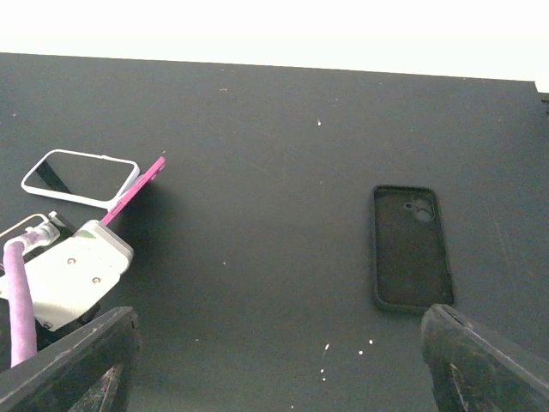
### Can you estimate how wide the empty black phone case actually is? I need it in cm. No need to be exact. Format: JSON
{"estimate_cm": 8}

